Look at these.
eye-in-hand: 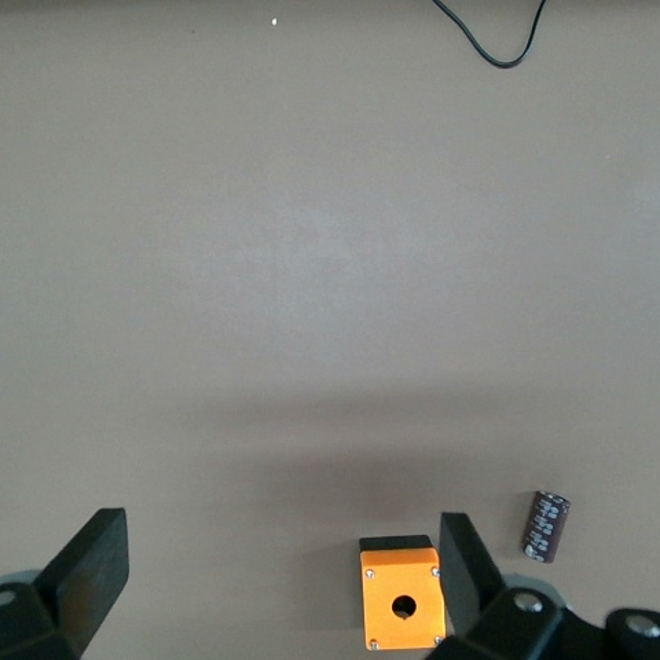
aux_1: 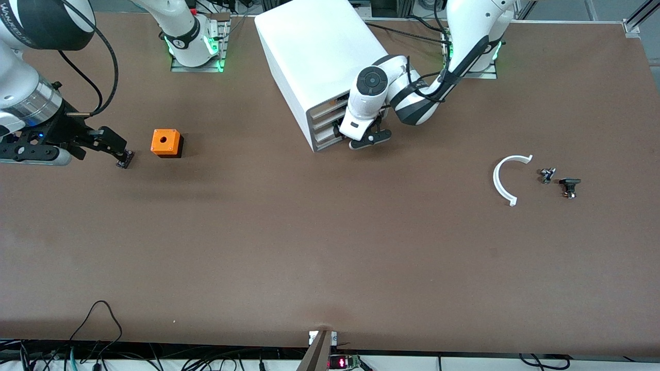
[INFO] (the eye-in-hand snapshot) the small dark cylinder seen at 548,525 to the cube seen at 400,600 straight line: 15.7 cm
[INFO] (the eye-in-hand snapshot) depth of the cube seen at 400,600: 49.4 cm
